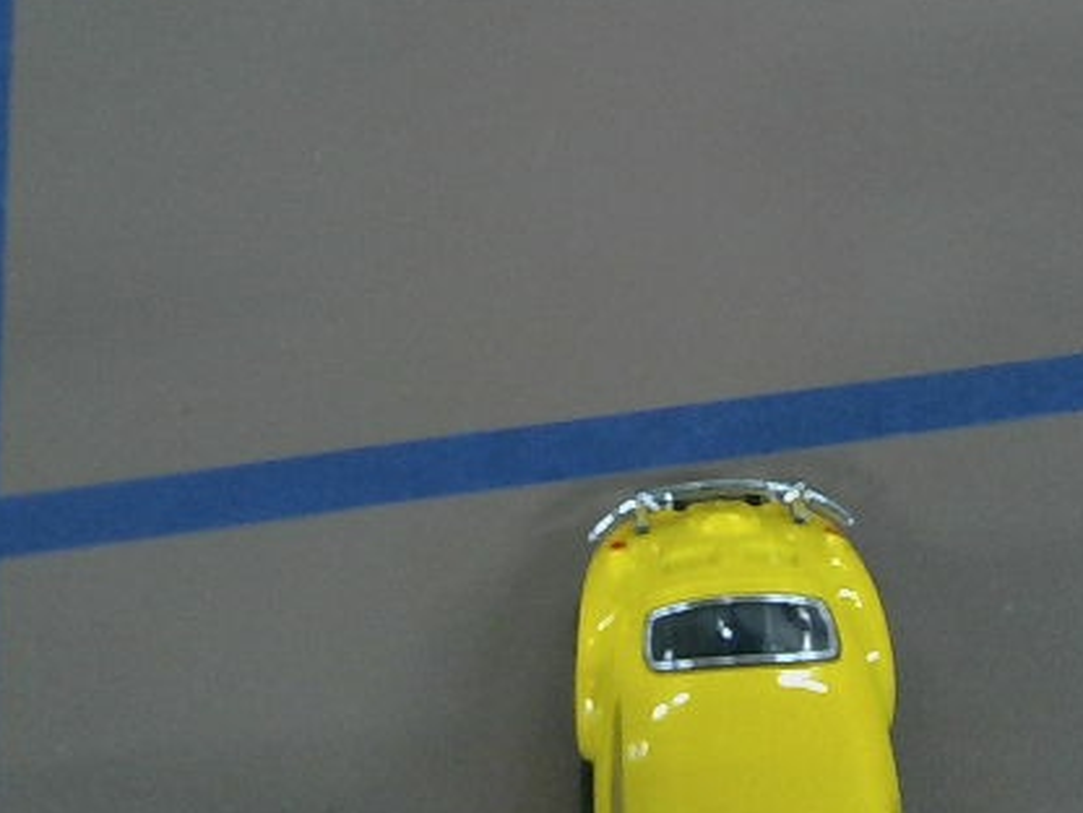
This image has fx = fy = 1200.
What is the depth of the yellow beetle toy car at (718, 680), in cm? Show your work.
Physical size ≈ 4.4 cm
Opposite edges: (576, 680), (894, 680)
Apparent size = 894 - 576 = 318 px
Depth = focal length × physical size / apparent size = 1200 × 4.4 / 318 = 16.6 cm
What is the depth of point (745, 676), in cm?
16.0
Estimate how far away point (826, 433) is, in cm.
20.4
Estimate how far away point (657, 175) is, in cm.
21.9
